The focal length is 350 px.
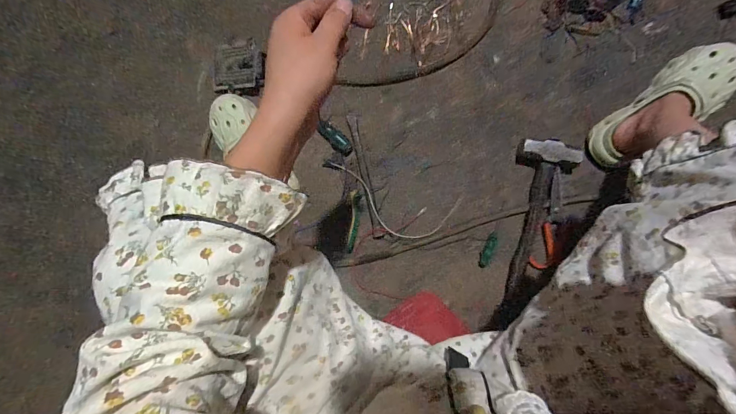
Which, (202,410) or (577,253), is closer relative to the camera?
(202,410)

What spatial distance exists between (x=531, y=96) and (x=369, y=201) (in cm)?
37.9

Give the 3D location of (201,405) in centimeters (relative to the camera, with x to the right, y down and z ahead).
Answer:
(-11.2, 13.4, 23.3)

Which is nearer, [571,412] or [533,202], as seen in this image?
[571,412]

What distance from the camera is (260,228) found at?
0.271m

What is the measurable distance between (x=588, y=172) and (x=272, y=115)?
24.08 inches

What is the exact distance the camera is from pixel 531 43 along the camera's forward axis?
2.172 ft

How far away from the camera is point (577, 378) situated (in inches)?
13.62

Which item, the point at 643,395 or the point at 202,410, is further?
the point at 643,395

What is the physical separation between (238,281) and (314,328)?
16.0 cm

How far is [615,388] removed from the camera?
1.034 feet

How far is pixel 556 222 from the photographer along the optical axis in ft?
2.190

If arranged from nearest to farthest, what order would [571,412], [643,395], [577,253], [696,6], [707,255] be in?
[707,255] < [643,395] < [571,412] < [577,253] < [696,6]

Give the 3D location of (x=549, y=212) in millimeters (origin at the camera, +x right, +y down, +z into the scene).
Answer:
(350, 11, 668)

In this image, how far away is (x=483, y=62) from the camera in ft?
2.250

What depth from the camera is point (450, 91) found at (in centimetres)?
69.9

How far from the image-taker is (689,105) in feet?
1.764

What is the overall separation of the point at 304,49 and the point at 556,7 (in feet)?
1.987

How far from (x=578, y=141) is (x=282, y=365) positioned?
65.0cm

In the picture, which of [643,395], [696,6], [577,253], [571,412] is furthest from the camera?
[696,6]

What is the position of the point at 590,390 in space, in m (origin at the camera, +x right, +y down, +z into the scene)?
(0.214, 0.177, 0.334)

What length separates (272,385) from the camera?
344mm

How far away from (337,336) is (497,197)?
43.6cm
